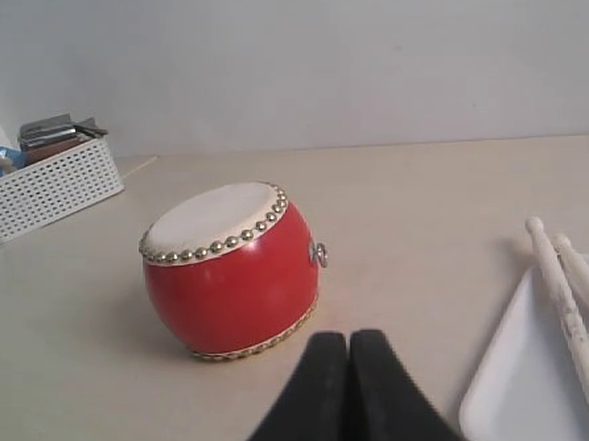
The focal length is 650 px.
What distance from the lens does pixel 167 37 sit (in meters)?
0.995

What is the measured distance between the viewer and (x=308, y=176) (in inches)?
33.75

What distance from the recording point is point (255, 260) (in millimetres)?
487

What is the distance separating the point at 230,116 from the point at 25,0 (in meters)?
0.441

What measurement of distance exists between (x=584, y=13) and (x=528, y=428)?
0.436 meters

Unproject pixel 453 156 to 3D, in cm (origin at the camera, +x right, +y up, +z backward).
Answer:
(18.8, 7.6, -75.8)

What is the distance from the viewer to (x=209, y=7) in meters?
0.909

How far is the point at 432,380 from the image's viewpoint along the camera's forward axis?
0.427m

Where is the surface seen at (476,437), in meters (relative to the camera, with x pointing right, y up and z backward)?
(0.103, -0.123, -0.370)

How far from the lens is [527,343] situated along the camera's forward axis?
0.427 m

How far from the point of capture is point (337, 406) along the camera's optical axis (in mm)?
90

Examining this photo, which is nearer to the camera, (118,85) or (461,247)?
(461,247)

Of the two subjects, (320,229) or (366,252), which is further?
(320,229)

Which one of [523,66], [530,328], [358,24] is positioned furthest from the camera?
[358,24]

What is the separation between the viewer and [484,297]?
48.9cm

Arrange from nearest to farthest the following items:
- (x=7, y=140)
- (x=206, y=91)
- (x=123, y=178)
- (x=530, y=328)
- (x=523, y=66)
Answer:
(x=530, y=328) < (x=523, y=66) < (x=206, y=91) < (x=123, y=178) < (x=7, y=140)

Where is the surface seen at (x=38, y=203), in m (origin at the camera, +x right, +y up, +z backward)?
(-0.384, 0.026, -1.016)

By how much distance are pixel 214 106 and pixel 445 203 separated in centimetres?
49.0

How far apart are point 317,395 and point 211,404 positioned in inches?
16.35

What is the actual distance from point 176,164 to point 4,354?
1.617ft

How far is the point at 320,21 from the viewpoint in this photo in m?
0.811

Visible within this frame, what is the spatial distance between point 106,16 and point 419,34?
1.807 ft

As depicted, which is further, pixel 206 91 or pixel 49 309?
pixel 206 91
